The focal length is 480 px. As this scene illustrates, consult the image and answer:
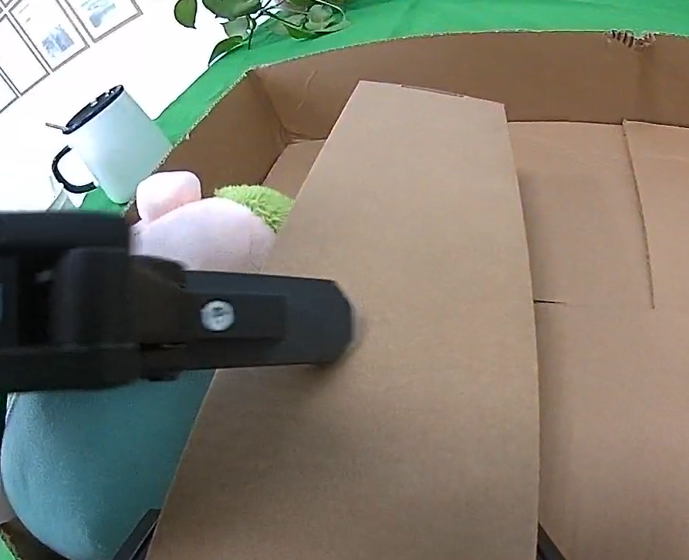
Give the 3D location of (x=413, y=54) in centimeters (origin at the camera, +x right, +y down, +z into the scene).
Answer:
(5.0, -17.1, 32.3)

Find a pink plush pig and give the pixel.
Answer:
(212, 232)

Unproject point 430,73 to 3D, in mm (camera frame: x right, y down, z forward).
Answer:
(64, -159, 331)

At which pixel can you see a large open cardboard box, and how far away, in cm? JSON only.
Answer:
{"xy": [490, 74], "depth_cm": 31.5}

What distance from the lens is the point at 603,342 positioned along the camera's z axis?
185mm

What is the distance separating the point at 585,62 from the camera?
10.95 inches

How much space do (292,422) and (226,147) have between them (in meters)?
0.294

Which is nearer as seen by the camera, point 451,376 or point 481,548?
point 481,548

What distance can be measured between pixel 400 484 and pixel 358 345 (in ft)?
0.116

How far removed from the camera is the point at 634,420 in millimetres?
158

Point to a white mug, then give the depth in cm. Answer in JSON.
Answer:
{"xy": [119, 143], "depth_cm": 44.5}

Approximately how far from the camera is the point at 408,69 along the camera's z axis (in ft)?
1.095

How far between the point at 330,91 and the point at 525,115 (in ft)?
0.502

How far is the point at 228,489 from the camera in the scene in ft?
0.281

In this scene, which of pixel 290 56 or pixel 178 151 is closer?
pixel 178 151

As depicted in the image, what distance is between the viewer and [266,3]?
0.727m

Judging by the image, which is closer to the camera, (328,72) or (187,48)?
(328,72)

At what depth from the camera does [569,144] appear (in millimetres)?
284

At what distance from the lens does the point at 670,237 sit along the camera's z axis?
209 mm

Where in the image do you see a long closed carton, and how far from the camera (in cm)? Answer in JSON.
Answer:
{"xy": [397, 355], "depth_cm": 10.8}

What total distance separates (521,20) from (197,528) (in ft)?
2.025
